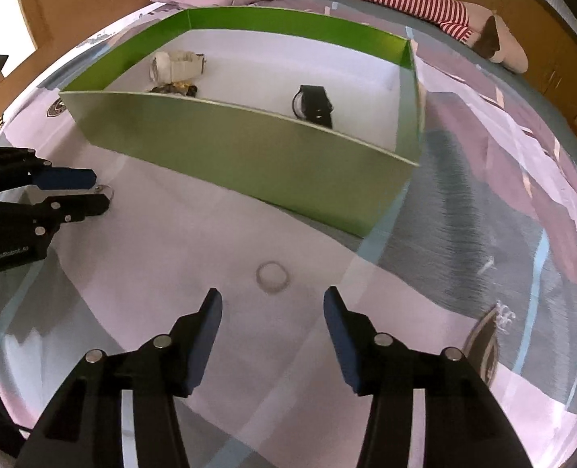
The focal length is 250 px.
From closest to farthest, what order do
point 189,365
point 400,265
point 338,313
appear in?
point 189,365 → point 338,313 → point 400,265

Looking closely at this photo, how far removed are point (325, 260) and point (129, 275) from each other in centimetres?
12.6

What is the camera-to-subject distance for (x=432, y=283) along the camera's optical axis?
0.476ft

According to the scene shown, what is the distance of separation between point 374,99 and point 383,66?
4.4cm

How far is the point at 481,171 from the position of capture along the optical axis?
195mm

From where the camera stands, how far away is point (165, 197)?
0.161m

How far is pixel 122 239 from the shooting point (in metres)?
0.144

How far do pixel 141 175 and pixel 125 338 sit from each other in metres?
0.124

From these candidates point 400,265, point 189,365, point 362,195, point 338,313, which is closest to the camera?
point 189,365

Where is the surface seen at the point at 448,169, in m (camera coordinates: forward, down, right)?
(0.175, -0.054, 0.138)

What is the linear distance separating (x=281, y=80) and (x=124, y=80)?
0.572ft

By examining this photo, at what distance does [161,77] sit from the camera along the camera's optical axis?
20.0cm

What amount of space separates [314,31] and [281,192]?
0.207 meters

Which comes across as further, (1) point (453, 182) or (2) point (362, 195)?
(1) point (453, 182)

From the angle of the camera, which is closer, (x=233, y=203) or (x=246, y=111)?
(x=246, y=111)

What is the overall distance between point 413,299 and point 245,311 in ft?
0.341

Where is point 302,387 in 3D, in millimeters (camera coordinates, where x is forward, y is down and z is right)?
(117, 84, 9)

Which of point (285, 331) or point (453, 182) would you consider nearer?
point (285, 331)

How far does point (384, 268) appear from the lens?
0.148m

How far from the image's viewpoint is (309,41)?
0.709 feet

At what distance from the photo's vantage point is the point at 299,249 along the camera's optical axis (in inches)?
5.94

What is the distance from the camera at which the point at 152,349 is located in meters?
0.068

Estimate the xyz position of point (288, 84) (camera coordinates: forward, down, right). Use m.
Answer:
(0.224, -0.154, 0.002)
